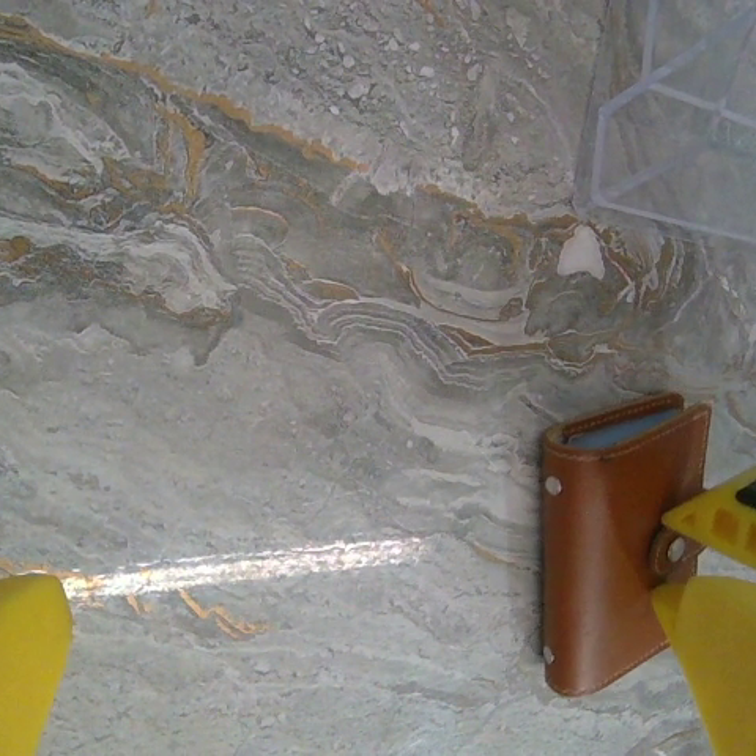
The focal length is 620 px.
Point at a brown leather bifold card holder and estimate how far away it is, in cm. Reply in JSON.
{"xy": [619, 465], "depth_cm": 21.0}
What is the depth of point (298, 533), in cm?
19.3
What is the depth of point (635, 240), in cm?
22.3
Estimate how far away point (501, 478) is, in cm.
22.2
